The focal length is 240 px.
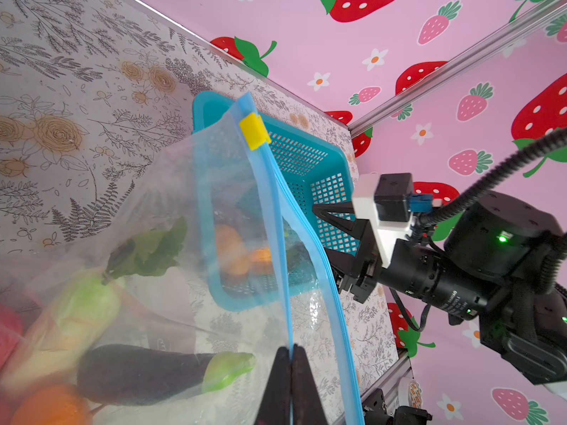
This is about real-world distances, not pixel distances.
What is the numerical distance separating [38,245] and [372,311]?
67.7cm

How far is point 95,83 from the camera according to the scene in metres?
0.332

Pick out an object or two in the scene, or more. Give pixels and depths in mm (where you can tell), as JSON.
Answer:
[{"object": "basket", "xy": [329, 162], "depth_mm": 538}, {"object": "white radish", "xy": [83, 305]}, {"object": "dark eggplant", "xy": [138, 371]}, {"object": "yellow slider", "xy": [254, 130]}, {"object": "zipper", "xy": [278, 227]}]

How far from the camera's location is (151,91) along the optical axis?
383 millimetres

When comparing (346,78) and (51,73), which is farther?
(346,78)

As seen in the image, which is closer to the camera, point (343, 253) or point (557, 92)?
point (343, 253)

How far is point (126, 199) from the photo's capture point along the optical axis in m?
0.318

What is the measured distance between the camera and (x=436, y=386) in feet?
2.150

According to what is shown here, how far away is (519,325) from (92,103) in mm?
530

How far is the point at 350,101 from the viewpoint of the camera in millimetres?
762

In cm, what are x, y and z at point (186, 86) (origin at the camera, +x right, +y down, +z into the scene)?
(-16.7, -20.3, 42.8)

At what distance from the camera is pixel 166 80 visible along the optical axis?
1.329ft

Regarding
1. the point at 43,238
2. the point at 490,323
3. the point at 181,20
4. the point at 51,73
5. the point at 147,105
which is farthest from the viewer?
the point at 181,20

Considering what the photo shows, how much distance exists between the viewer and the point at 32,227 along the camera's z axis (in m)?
0.253

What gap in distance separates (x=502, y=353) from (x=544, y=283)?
0.072 metres

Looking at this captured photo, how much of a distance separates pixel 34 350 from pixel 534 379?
45.5 centimetres

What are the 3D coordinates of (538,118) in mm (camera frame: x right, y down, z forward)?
(600, -205, 548)

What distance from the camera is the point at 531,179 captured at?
1.797ft
